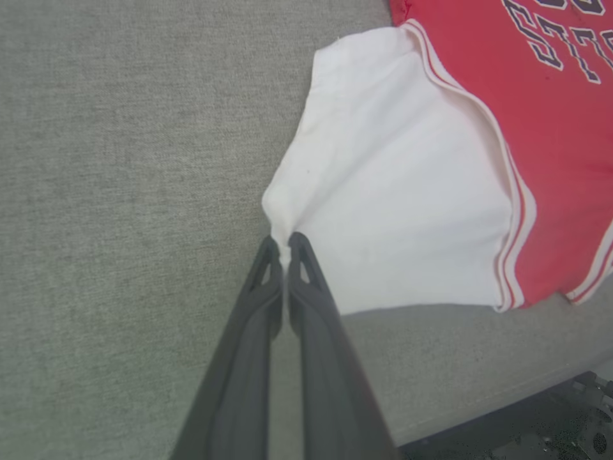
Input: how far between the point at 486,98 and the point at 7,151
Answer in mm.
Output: Roughly 255 millimeters in a straight line.
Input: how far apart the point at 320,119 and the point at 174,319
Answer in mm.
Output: ~119 millimeters
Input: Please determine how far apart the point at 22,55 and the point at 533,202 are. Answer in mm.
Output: Somewhere around 281 millimeters.
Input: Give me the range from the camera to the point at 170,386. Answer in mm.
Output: Around 132 millimeters.
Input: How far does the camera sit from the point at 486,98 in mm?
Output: 188 millimeters from the camera.
